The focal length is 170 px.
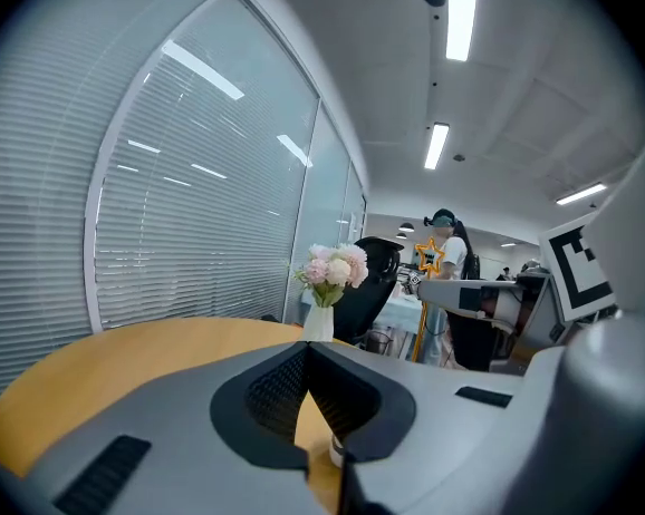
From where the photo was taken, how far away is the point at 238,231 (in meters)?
0.75

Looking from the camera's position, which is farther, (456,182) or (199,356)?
(456,182)

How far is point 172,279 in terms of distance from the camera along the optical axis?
0.49 metres

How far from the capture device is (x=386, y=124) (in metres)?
2.55

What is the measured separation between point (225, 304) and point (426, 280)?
0.85 meters

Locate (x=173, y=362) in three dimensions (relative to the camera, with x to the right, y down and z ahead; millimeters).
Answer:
(-377, 271, 295)

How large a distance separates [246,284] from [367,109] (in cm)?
322.9

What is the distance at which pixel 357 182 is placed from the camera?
110.05 inches

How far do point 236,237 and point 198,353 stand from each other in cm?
53.4

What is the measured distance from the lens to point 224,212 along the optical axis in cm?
66.0

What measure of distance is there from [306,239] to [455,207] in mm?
4206

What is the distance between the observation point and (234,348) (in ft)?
1.44

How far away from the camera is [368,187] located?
380.9 cm

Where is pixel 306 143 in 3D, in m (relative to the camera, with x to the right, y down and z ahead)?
(-0.114, -0.865, 1.126)

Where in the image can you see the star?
(426, 252)

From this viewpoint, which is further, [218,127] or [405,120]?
[405,120]

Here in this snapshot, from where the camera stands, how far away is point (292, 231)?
3.907ft

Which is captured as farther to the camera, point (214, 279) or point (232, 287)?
point (232, 287)
